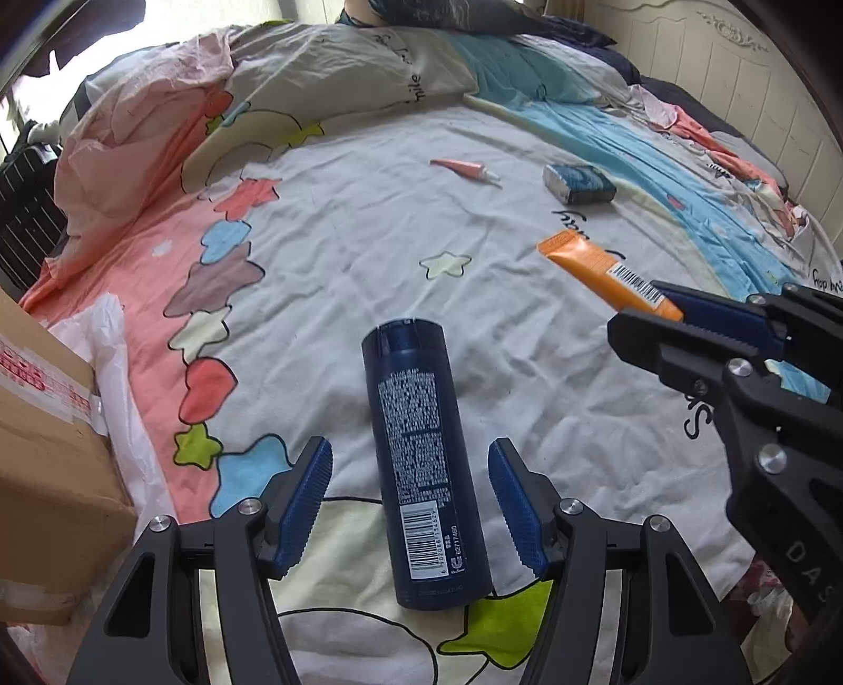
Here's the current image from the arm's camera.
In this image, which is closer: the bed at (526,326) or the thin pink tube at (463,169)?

The bed.

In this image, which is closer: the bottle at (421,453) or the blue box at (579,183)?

The bottle.

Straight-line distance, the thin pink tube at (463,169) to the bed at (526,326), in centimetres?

About 18 centimetres.

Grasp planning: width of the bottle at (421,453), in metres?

About 0.04 metres.

